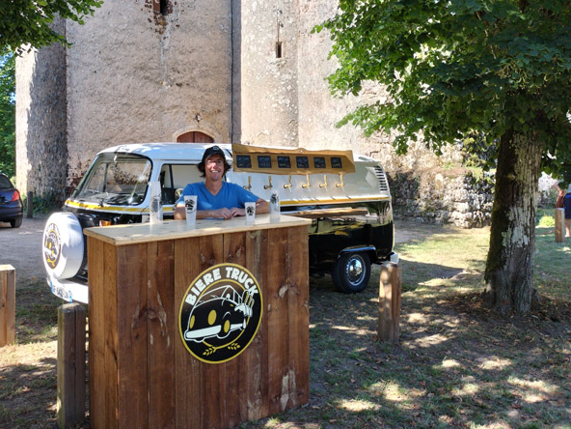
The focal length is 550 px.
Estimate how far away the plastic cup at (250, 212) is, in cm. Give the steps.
Endpoints: (250, 202), (250, 225)
Physical size ≈ 16.5 cm
Apparent size = 225 - 202 = 23 px
Depth = focal length × physical size / apparent size = 550 × 16.5 / 23 = 394.6 cm
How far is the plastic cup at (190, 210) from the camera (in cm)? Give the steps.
Endpoints: (190, 195), (190, 226)
Physical size ≈ 20.6 cm
Apparent size = 226 - 195 = 31 px
Depth = focal length × physical size / apparent size = 550 × 20.6 / 31 = 365.5 cm
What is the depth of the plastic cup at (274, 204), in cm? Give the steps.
Endpoints: (273, 190), (275, 221)
Physical size ≈ 23.4 cm
Apparent size = √((275 - 273)² + (221 - 190)²) = 31 px
Depth = focal length × physical size / apparent size = 550 × 23.4 / 31 = 415.2 cm
